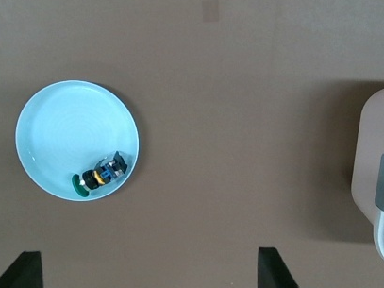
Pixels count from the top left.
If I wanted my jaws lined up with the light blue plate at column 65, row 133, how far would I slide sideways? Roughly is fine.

6 in left.

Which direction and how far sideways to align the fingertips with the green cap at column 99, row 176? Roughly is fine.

4 in left.

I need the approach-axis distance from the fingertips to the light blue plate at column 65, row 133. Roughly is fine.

16 in.

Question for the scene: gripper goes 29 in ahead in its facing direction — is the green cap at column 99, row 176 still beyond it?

No.

